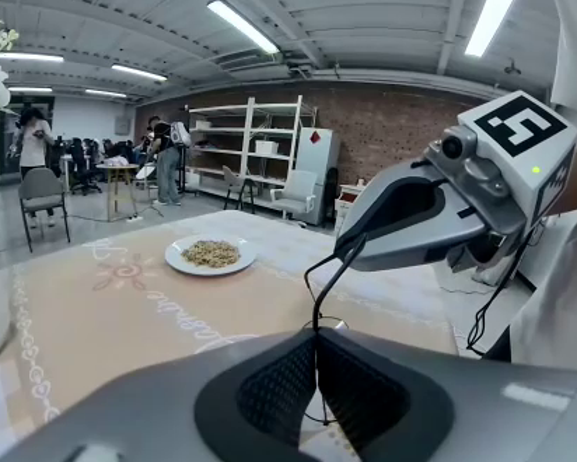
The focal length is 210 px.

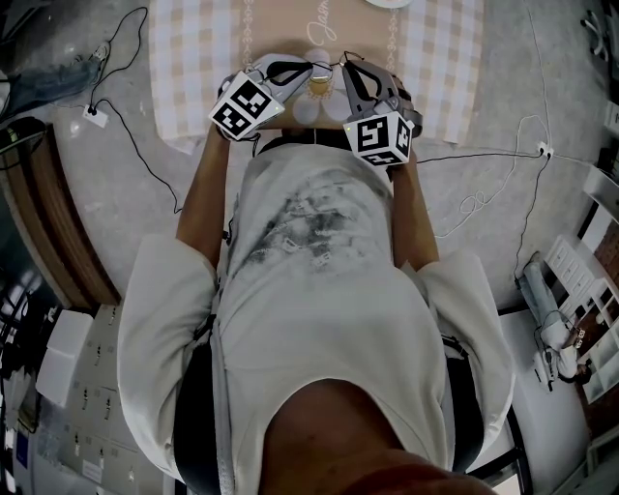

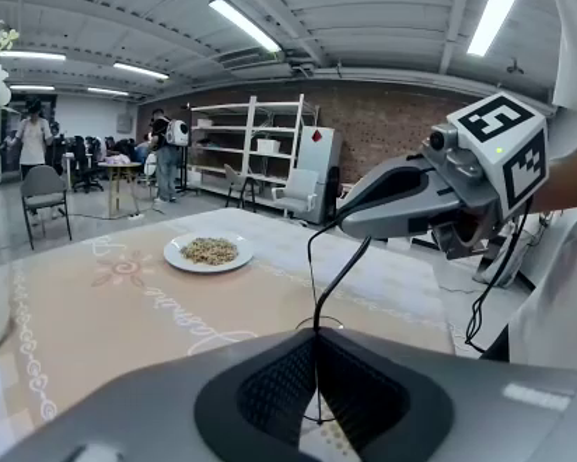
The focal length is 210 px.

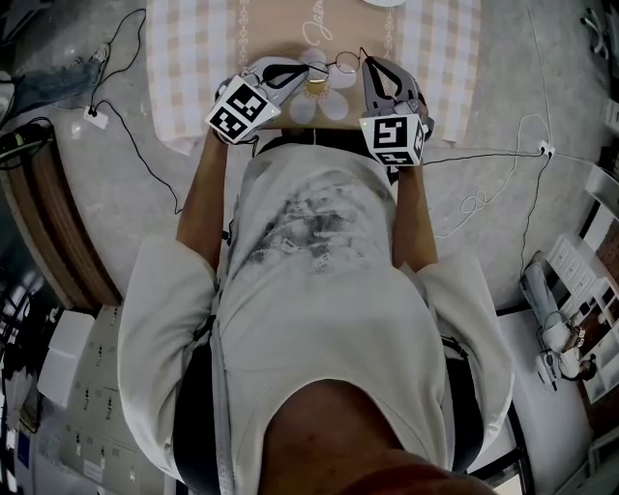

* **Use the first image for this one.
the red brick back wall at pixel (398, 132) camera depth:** 2.98 meters
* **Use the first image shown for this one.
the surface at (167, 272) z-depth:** 0.30 meters
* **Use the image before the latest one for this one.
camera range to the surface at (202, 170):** 4.47 meters
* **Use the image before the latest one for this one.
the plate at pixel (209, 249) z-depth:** 0.35 meters
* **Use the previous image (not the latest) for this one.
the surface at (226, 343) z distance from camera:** 0.20 meters
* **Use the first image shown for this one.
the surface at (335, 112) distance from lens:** 3.39 meters
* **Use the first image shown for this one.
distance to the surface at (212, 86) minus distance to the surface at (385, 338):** 4.02 meters
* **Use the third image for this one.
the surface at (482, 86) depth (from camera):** 1.96 meters
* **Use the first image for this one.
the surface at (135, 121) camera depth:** 5.42 meters
